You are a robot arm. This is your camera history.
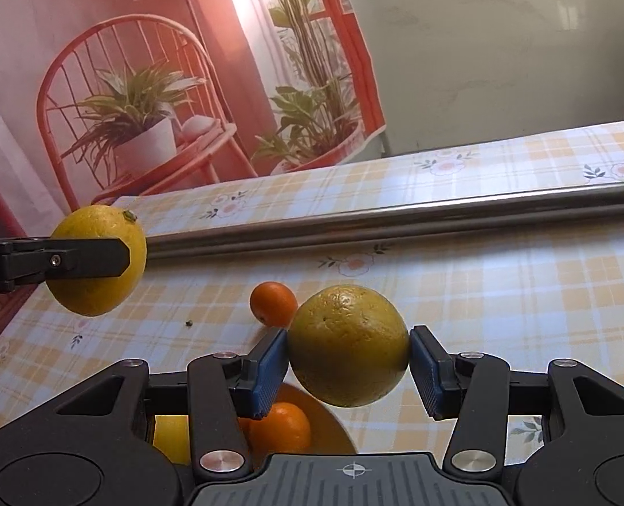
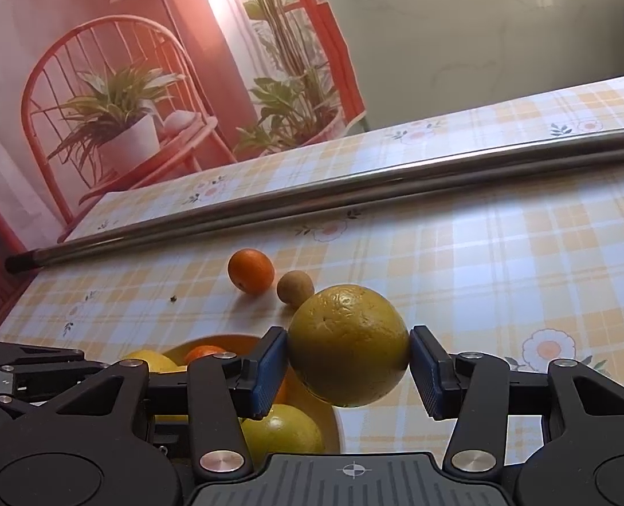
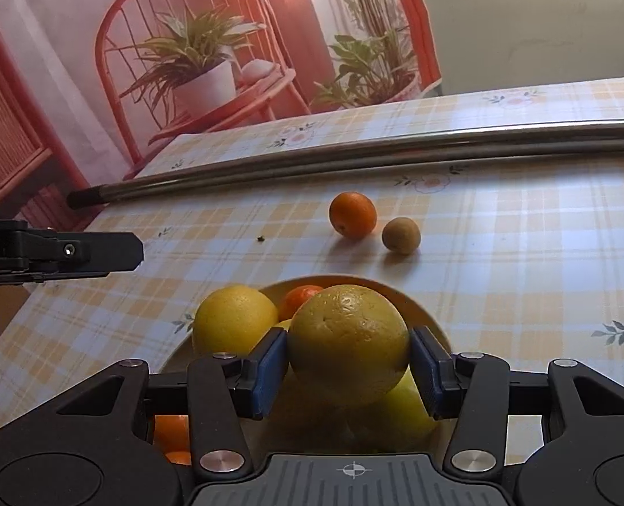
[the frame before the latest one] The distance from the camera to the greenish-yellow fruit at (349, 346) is 121 millimeters.
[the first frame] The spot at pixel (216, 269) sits 430 millimeters from the camera.
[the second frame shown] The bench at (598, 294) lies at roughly 217 millimeters from the camera.
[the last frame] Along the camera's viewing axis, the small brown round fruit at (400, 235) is 295 millimeters out.
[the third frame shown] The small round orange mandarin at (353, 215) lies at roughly 320 millimeters from the camera.
